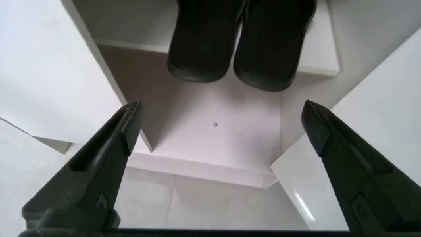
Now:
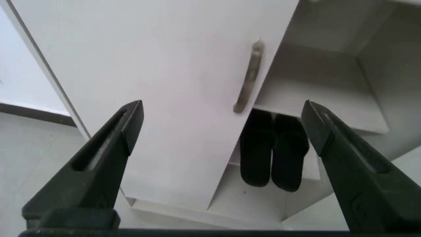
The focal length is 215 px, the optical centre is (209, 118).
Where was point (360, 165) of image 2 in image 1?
on the gripper
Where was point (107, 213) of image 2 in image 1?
on the gripper
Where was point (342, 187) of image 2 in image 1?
on the gripper
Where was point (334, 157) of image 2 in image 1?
on the gripper
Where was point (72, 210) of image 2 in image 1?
on the gripper
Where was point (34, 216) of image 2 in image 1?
on the gripper
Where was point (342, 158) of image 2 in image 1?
on the gripper
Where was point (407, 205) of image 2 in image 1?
on the gripper
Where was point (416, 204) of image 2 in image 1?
on the gripper
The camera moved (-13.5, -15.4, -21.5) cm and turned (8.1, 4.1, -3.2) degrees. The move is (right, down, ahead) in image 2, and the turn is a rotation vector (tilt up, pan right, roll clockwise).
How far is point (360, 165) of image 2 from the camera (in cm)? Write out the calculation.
Match in image 1: it moves with the camera, so can't triangulate
Depth by eye ≈ 7.8 cm
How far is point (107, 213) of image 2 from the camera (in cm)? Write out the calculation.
Match in image 1: it moves with the camera, so can't triangulate
Depth by eye ≈ 5.9 cm
